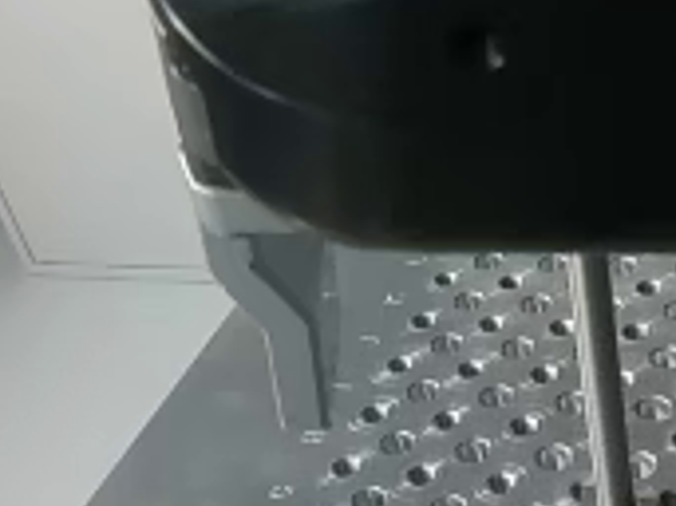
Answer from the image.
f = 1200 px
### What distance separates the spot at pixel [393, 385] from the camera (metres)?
0.316

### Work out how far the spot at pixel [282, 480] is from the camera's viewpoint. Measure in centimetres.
29.5

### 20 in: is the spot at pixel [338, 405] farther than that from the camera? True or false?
false

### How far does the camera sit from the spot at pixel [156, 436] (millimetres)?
320

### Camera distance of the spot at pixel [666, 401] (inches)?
11.3

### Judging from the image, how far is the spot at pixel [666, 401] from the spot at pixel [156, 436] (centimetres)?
13.3

